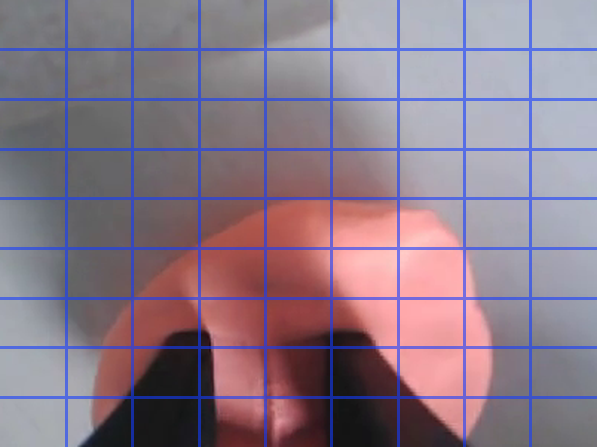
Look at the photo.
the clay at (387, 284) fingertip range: 26 mm.
